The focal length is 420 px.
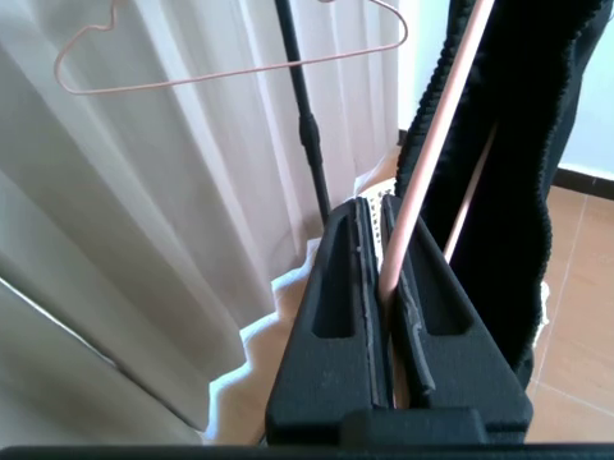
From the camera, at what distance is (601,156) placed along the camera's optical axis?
137.0cm

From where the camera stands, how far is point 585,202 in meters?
1.481

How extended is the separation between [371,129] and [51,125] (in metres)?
1.188

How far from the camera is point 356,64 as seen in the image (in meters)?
1.356

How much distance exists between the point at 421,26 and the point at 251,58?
0.831m

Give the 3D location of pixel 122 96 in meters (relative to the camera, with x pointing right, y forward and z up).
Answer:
(-0.324, 0.764, 0.236)

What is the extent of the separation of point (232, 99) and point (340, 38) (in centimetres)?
46.2

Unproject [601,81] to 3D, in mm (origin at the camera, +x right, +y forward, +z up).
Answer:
(926, 1226, 469)

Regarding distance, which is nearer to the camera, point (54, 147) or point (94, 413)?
point (54, 147)

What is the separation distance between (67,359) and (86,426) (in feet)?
0.861

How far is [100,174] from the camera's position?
2.443ft

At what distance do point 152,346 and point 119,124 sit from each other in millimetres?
525

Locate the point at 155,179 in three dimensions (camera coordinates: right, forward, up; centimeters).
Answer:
(-31.3, 89.8, 10.5)

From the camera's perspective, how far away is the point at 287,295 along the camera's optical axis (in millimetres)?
1472

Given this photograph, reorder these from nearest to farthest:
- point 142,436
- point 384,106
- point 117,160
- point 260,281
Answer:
point 117,160 < point 142,436 < point 260,281 < point 384,106

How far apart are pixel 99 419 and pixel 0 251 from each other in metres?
0.498

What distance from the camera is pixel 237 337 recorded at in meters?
1.301

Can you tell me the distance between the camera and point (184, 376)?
3.808ft

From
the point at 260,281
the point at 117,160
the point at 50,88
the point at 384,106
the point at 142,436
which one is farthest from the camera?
the point at 384,106

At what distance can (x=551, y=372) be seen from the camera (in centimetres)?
111.3

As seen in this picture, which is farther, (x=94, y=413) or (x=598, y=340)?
(x=598, y=340)

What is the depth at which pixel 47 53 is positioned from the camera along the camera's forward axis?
64.4cm

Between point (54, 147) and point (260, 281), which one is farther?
point (260, 281)
